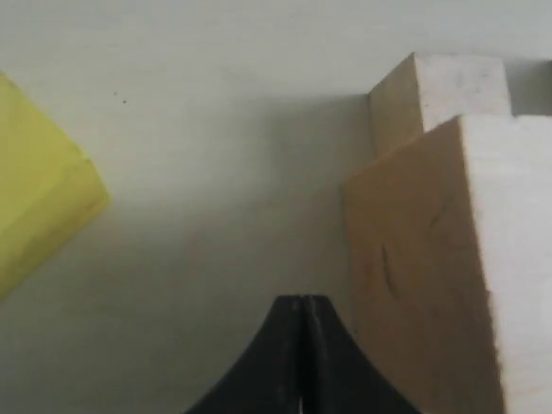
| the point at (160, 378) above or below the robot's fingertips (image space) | Below. |
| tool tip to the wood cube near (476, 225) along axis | 5 millimetres. |
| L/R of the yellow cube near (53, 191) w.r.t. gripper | Left. |
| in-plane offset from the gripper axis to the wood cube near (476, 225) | 42 millimetres right and 27 millimetres up. |
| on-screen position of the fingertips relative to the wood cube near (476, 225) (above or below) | Below. |
